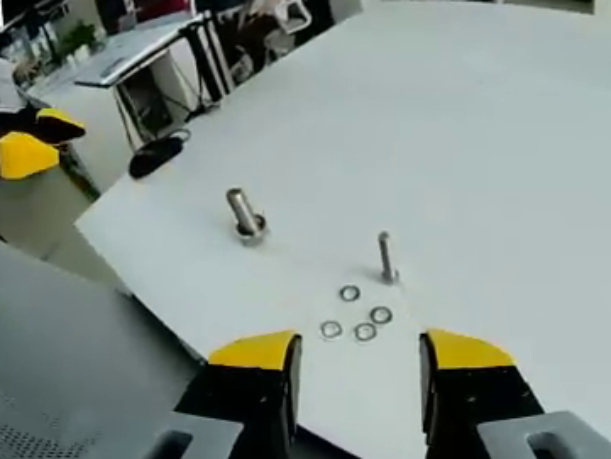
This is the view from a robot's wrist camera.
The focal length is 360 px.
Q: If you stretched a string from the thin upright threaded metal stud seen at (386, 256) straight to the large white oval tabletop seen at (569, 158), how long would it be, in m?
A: 0.276m
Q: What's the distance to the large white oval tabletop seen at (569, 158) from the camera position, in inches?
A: 13.5in
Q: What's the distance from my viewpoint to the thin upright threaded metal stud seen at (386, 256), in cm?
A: 29.1cm
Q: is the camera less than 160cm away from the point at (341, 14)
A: no
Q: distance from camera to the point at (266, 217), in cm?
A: 41.8cm
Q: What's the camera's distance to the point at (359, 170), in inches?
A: 17.1in
